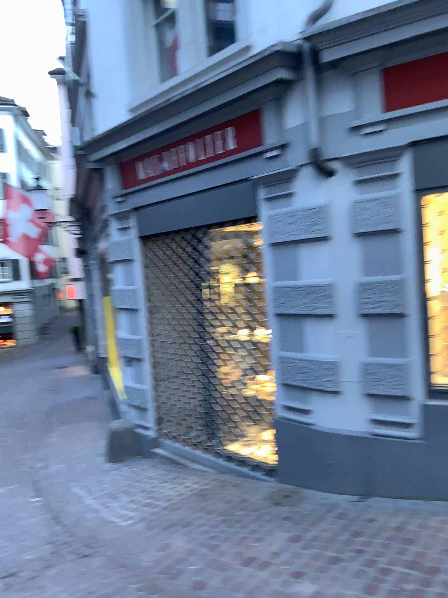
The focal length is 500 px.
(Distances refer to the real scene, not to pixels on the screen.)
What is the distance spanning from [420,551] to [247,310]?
226 centimetres

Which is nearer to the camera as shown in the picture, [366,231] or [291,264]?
[366,231]

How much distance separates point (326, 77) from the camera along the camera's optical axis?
333cm

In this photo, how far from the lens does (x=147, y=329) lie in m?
4.94

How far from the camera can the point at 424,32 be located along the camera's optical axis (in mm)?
2867

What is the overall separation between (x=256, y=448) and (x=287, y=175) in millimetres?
2338

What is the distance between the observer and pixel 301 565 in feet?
8.89

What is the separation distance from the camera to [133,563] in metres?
3.05

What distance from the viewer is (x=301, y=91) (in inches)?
138

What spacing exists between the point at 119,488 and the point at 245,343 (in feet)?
5.50

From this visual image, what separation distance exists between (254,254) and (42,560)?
2716mm

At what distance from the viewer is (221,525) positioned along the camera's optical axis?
3.33 metres

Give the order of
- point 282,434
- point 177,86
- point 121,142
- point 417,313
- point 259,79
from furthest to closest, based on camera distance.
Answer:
point 121,142, point 177,86, point 282,434, point 259,79, point 417,313

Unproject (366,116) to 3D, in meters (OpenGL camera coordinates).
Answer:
(0.93, 1.13, -3.21)

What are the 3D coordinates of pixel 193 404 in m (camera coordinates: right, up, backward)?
(-0.28, -1.06, -4.75)

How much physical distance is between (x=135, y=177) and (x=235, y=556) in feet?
11.5

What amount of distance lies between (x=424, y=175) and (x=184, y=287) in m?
2.32

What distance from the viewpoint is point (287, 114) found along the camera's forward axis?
3.59 meters

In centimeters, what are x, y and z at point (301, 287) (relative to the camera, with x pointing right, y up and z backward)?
(57, 4, -363)

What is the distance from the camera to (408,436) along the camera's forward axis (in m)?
3.29

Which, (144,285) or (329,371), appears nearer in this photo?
(329,371)

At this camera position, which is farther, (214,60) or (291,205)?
(214,60)

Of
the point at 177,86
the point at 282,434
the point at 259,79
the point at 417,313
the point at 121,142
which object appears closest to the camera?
the point at 417,313
